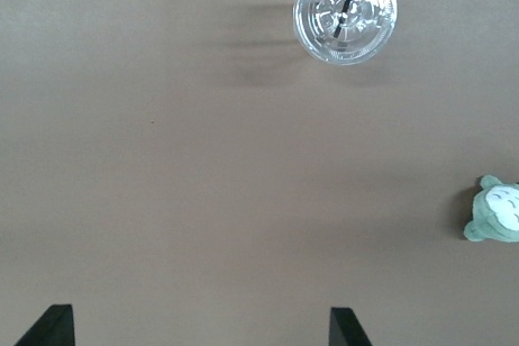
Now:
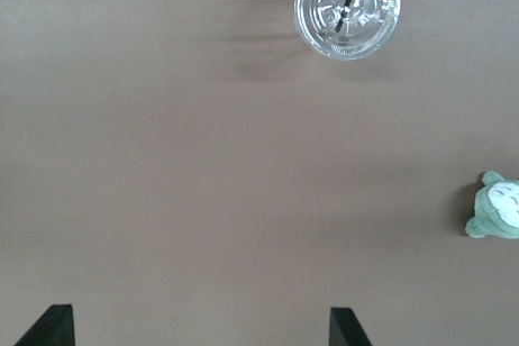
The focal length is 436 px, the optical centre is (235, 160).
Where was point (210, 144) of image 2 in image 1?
[210, 148]
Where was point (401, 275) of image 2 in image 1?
[400, 279]
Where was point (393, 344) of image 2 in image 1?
[393, 345]
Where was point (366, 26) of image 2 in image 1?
[364, 32]
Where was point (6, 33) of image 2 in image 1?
[9, 39]
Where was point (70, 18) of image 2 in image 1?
[72, 24]
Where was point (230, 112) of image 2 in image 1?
[230, 117]
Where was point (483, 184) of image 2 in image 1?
[481, 188]
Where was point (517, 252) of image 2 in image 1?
[515, 255]
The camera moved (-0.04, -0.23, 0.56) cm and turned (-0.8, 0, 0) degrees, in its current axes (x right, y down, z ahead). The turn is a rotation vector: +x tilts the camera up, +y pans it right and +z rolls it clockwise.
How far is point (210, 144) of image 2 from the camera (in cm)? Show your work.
Match in image 1: (210, 148)
Lens distortion: small
Corrected for the turn = (210, 148) rotated by (0.8, 0, 0) degrees = (210, 142)
Disparity in y = 142 - 144 = -2 px, too small to triangulate
Depth by eye ~ 57.8 cm
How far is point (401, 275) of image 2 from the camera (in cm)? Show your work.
Match in image 1: (400, 279)
Lens distortion: small
Corrected for the turn = (400, 279) rotated by (0.8, 0, 0) degrees = (399, 272)
Disparity in y = 272 - 275 = -3 px, too small to triangulate
Depth by eye ~ 62.7 cm
